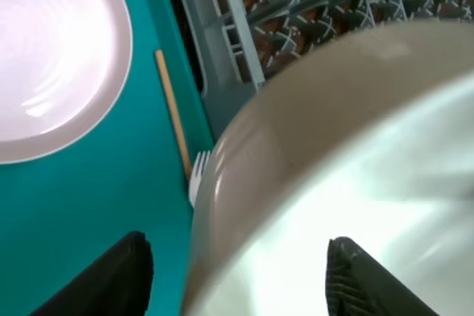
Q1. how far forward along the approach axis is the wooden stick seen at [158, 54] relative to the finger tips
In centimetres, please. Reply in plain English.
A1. Roughly 28.0 cm.

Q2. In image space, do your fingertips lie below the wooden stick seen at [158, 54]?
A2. Yes.

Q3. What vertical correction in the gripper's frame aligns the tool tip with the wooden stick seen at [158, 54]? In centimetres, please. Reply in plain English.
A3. Move 5.3 cm down.

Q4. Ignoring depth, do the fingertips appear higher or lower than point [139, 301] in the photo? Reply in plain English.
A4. In the photo, the fingertips appear higher than point [139, 301].

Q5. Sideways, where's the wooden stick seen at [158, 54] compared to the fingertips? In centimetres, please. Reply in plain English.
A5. About 7.1 cm left, I think.

